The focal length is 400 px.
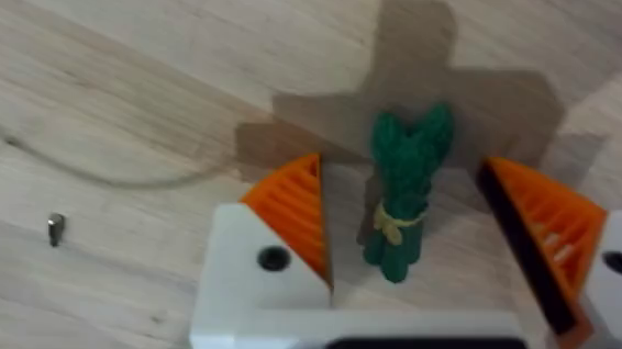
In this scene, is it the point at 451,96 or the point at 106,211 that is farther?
the point at 106,211

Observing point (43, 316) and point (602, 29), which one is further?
point (43, 316)

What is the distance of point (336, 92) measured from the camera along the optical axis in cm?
16.6

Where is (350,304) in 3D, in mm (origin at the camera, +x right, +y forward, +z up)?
(26, 271, -88)

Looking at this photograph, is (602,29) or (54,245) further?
(54,245)

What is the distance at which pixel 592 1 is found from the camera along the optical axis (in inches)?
5.65

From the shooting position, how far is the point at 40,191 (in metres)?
0.20

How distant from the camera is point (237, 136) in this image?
180mm

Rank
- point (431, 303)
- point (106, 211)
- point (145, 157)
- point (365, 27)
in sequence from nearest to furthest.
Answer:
point (365, 27) → point (145, 157) → point (106, 211) → point (431, 303)

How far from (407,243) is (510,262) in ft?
0.30

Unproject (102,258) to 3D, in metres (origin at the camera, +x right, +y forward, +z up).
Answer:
(-0.125, 0.238, -0.050)

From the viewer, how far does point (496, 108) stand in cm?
17.1

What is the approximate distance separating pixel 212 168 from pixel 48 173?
8.1cm

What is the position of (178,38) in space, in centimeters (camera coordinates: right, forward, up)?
(-5.0, 15.1, 5.2)

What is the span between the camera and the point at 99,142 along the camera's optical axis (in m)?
0.18

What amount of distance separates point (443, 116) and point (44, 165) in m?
0.18

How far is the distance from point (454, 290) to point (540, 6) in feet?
0.58

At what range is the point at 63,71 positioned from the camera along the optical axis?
0.16 metres

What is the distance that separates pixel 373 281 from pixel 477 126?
121mm

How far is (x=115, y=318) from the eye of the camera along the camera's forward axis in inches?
11.21

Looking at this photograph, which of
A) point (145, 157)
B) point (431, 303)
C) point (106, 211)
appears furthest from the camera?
point (431, 303)

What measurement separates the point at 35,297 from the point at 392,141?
0.859ft

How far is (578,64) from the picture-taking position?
0.522ft
